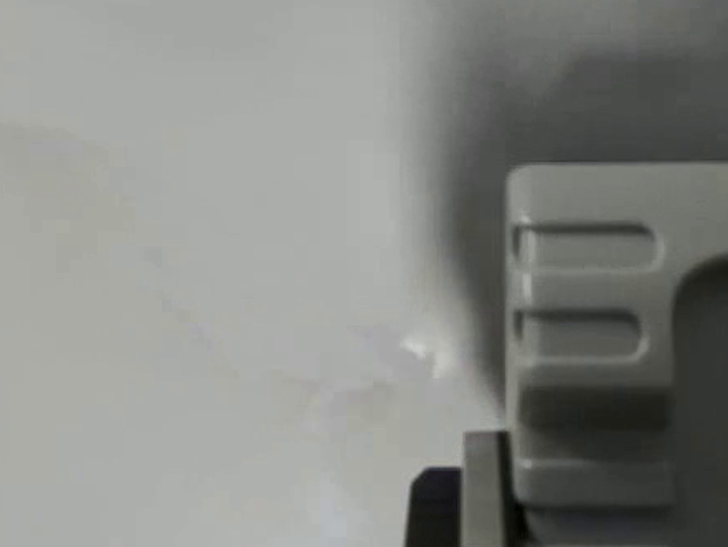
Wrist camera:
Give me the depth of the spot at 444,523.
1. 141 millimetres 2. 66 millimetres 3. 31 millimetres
1
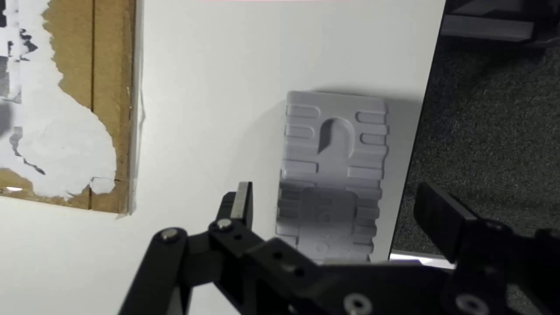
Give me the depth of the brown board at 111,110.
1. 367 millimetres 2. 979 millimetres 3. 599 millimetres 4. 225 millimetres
4
